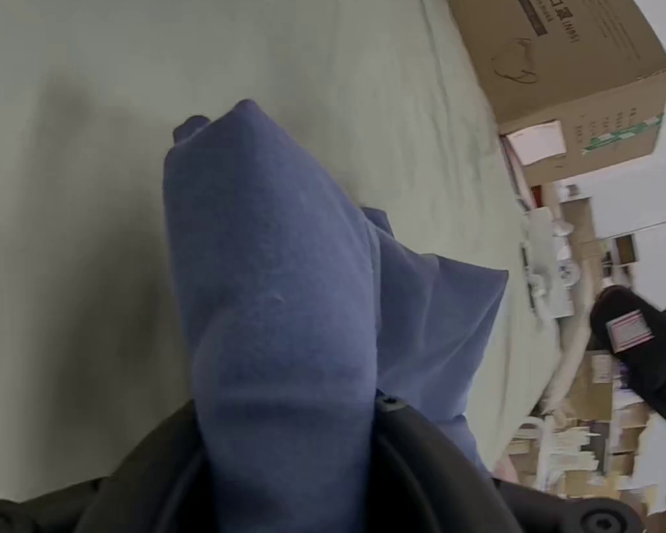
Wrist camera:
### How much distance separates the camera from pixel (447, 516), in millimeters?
56

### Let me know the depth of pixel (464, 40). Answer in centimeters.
84.4

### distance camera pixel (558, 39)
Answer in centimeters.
69.3

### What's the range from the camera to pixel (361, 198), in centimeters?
21.6

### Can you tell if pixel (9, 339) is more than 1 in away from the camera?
yes

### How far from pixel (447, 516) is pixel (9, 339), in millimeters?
107

